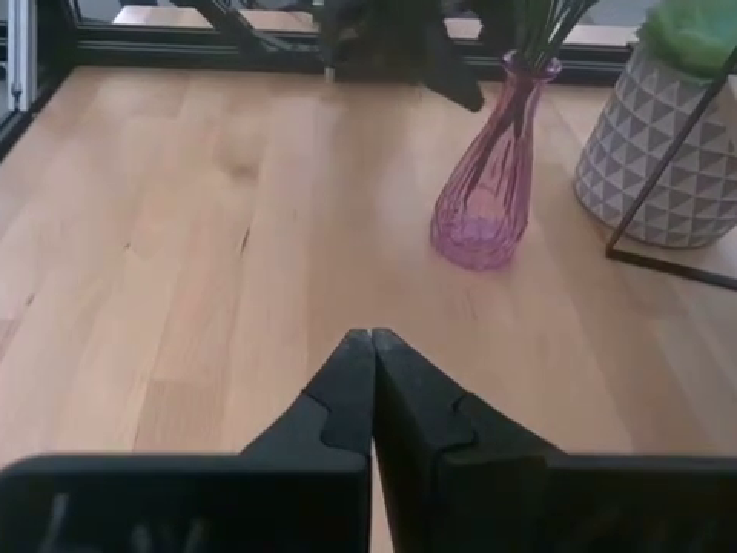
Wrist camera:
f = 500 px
Q: distance between pixel x=571, y=444 and pixel x=380, y=183, in inches? A rough figure will do.
10
How far does the camera sit from pixel x=571, y=444, in inches? A rough figure will do.
11
Who's farther from the camera here, pixel x=492, y=100 or pixel x=214, y=495?
pixel x=492, y=100
Looking at this photo, what's the depth of pixel x=380, y=183, in inches? A rough figure will do.
17
